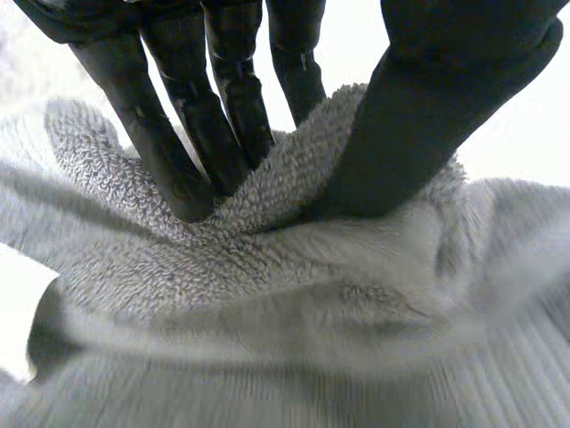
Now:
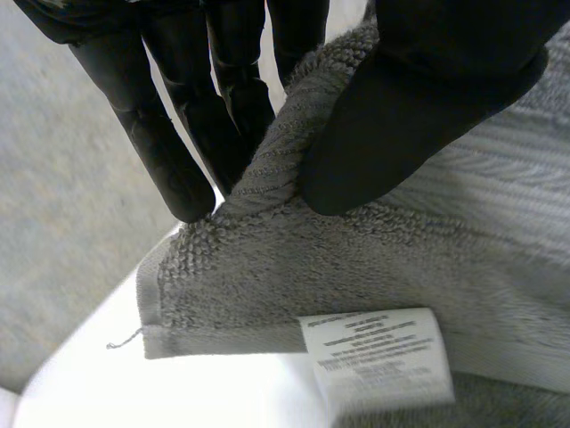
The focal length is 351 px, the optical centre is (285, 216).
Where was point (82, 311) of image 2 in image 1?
out of view
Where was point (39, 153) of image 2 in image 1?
out of view
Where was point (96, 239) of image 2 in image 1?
out of view
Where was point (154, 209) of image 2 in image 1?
out of view
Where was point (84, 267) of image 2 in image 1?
out of view
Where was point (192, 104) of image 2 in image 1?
moved
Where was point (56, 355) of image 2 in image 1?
out of view
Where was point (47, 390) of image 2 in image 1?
out of view
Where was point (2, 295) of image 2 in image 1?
out of view
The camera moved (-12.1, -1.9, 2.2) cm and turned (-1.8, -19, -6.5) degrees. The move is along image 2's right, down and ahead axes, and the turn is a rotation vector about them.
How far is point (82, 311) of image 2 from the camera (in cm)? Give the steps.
In image 1: out of view, so can't triangulate
Depth by eye: about 62.6 cm
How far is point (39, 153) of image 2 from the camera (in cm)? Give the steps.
In image 1: out of view, so can't triangulate
Depth by eye: about 54.6 cm
